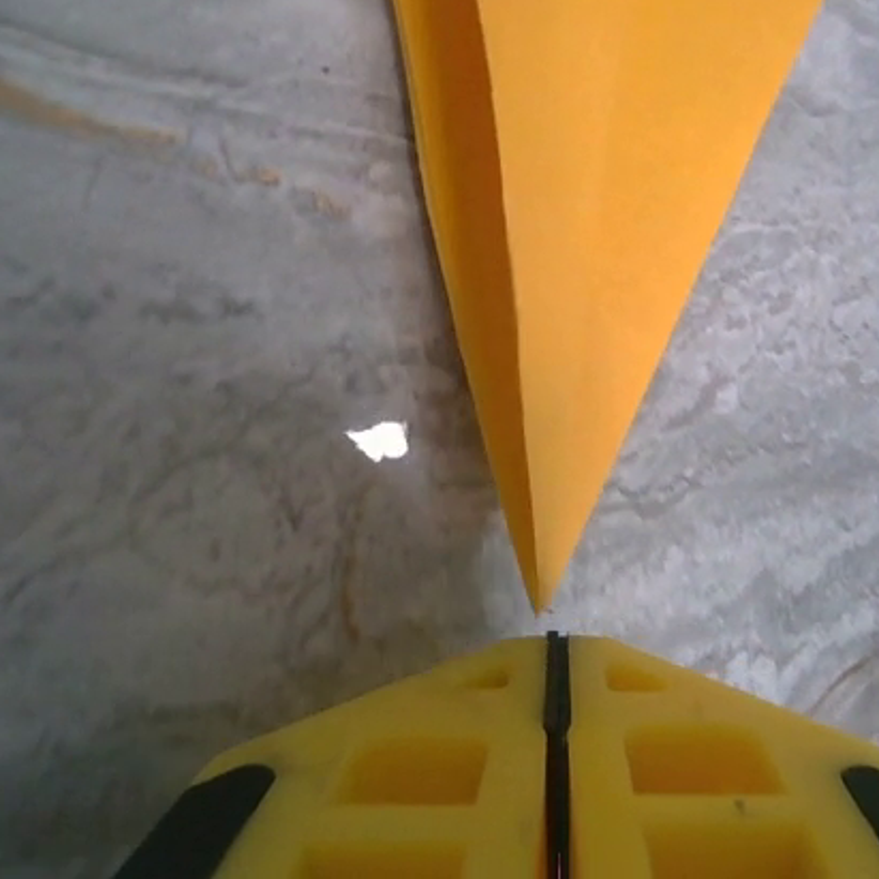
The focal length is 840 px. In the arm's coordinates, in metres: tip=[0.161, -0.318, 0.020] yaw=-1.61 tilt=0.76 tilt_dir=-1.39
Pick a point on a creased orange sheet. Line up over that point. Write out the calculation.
Creased orange sheet: at (604, 7)
Where the gripper would land: (502, 645)
Offset right in the image ≈ 0.009 m
Offset up in the image ≈ 0.069 m
Image right, in the arm's axes = (cos(yaw), sin(yaw)) = (cos(-1.61), sin(-1.61)) = (-0.039, -0.999)
Image up, in the arm's axes = (-sin(yaw), cos(yaw)) = (0.999, -0.039)
Move = offset right × image right + offset up × image up = 0.009 × (-0.039, -0.999) + 0.069 × (0.999, -0.039) = (0.069, -0.012) m
New position = tip + move = (0.161, -0.318) + (0.069, -0.012) = (0.230, -0.330) m
Length of the move = √(0.069² + (-0.012)²) = 0.070 m
Already lined up (within 0.02 m)? 0.070 ≥ 0.02, so no
